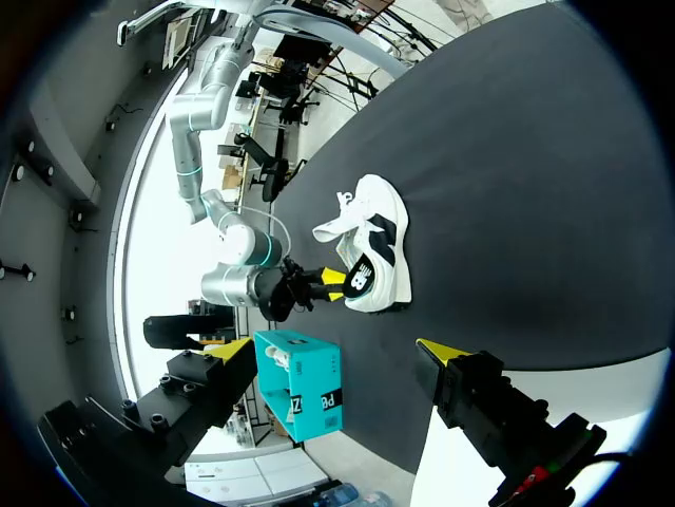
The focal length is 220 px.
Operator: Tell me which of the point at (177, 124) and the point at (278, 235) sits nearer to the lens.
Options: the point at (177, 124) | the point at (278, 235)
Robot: the point at (177, 124)
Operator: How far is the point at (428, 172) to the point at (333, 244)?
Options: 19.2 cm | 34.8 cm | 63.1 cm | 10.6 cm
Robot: 34.8 cm
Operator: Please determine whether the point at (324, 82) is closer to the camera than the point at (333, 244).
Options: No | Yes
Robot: No
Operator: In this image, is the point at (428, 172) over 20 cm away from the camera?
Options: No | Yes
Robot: Yes
